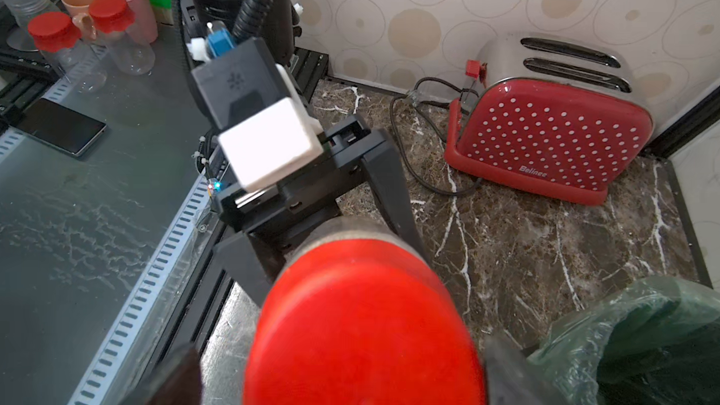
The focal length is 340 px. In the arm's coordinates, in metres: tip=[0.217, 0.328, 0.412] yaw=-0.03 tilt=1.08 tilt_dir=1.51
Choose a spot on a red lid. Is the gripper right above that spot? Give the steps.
Red lid: at (364, 367)
Where the gripper would land: (342, 358)
Offset right in the image ≈ 0.004 m
Offset up in the image ≈ -0.005 m
Image right, in the arm's axes = (cos(yaw), sin(yaw)) = (cos(-0.03), sin(-0.03)) = (1.000, -0.030)
Image up, in the arm's axes = (-sin(yaw), cos(yaw)) = (0.030, 1.000)
Move = offset right × image right + offset up × image up = 0.004 × (1.000, -0.030) + (-0.005) × (0.030, 1.000) = (0.004, -0.005) m
Target = tip + move = (0.217, 0.328) + (0.004, -0.005) = (0.221, 0.323) m
Distance to move = √(0.004² + (-0.005)²) = 0.006 m
Lined up (within 0.02 m)? 0.006 < 0.02, so yes
